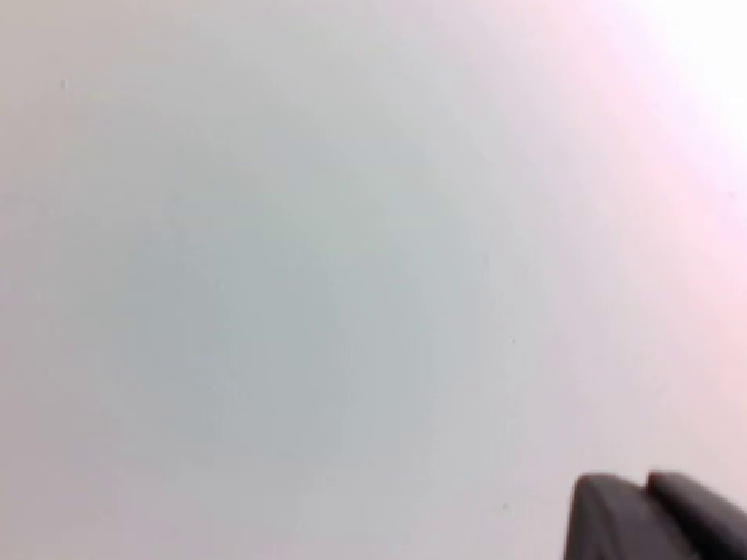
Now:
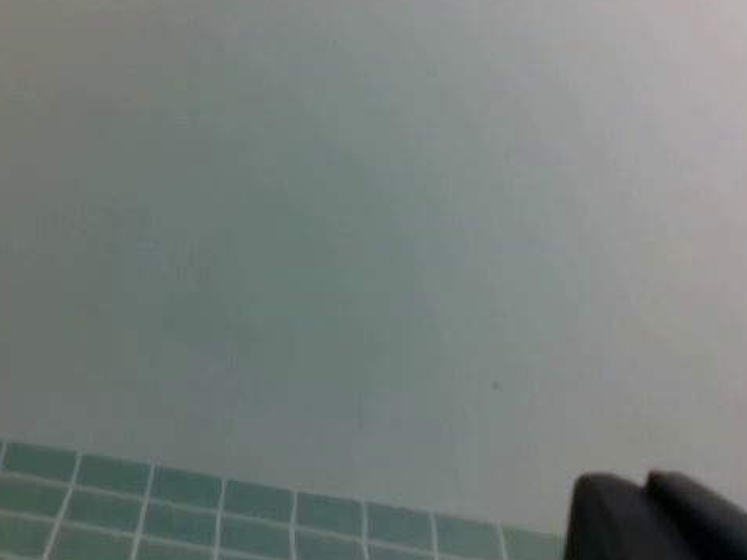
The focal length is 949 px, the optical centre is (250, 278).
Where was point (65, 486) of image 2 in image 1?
out of view
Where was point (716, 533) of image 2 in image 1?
on the gripper
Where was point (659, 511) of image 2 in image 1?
on the gripper
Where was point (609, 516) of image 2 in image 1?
on the gripper
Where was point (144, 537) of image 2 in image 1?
out of view
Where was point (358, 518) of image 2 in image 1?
out of view
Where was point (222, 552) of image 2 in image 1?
out of view
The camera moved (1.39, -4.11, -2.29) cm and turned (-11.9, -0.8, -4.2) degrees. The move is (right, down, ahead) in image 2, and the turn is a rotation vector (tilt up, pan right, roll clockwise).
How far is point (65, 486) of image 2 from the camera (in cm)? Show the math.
Same point in image 1: out of view, so can't triangulate
Estimated depth ≈ 59.4 cm
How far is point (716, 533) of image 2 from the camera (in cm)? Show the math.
Same point in image 1: it moves with the camera, so can't triangulate
Estimated depth ≈ 9.6 cm
